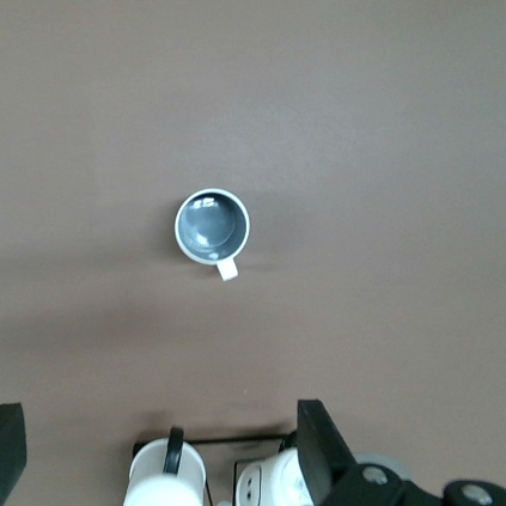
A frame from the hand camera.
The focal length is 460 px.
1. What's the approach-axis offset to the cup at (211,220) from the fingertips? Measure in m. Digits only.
0.431
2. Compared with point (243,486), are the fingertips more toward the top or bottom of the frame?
top
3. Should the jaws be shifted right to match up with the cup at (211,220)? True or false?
true
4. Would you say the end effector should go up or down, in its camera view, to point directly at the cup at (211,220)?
up
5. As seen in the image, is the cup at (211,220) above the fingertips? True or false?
true
